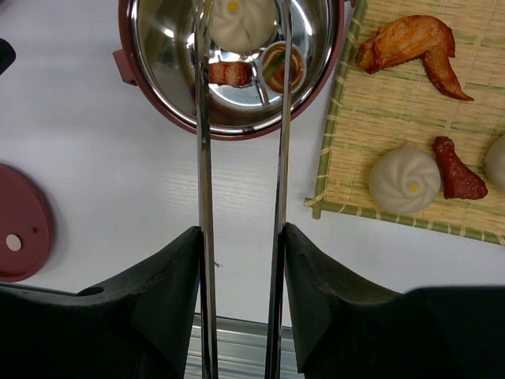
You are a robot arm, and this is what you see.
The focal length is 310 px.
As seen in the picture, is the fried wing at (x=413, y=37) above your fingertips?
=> yes
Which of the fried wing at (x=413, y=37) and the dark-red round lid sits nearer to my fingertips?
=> the fried wing
